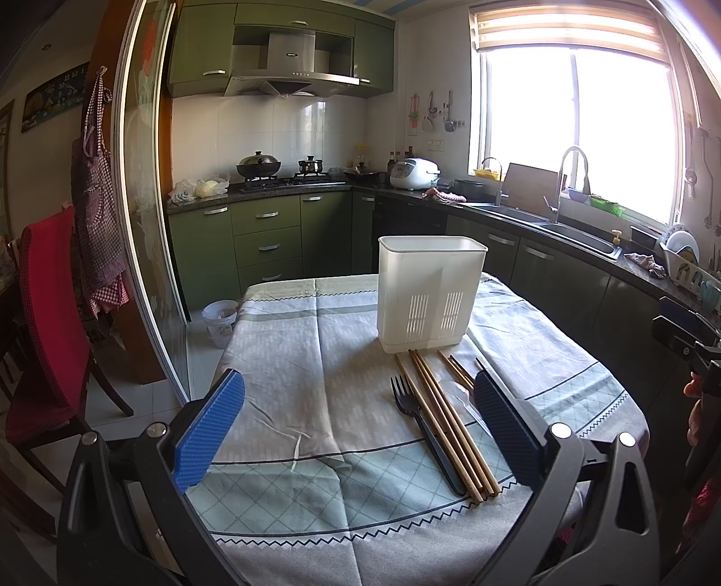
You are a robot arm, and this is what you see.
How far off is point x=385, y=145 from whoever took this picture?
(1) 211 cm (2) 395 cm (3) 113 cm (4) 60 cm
(1)
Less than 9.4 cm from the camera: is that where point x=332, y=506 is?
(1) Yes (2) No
(2)
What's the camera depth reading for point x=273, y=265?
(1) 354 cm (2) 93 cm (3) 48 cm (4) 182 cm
(4)
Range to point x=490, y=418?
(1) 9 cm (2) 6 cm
(1)
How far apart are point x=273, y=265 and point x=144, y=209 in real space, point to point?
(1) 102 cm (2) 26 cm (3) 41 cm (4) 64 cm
(1)
